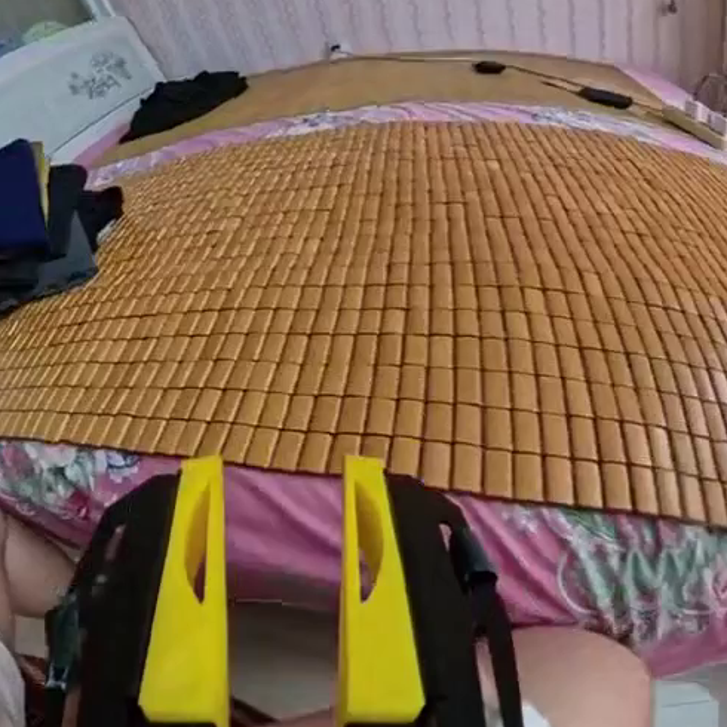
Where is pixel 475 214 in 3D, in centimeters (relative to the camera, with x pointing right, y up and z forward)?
(14.3, 18.9, 51.3)

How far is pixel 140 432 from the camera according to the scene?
0.34 m

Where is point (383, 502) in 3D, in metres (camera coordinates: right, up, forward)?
(0.005, -0.032, 0.094)

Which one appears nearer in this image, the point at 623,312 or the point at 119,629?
the point at 119,629

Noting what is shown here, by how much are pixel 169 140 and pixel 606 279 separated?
1168 mm

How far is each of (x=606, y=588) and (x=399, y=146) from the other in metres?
0.71

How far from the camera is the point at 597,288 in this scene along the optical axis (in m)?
0.40

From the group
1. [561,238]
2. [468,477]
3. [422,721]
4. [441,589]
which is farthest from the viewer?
[561,238]

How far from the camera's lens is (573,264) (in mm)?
431

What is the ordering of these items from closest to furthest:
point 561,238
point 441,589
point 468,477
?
point 441,589 → point 468,477 → point 561,238

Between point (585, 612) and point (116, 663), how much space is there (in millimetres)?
293

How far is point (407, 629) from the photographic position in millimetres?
64

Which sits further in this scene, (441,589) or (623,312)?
(623,312)

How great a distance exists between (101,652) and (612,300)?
0.46m

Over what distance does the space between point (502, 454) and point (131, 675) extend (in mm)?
280

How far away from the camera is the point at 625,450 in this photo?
28.1 cm

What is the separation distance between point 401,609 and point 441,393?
0.27 m

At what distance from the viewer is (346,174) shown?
2.111 feet

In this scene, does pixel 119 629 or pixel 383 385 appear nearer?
pixel 119 629

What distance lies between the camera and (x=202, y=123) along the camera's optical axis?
3.648 ft

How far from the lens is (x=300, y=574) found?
0.901ft

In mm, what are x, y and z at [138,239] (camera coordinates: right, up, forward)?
(-354, 219, 610)

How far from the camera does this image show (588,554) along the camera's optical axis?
24.2cm
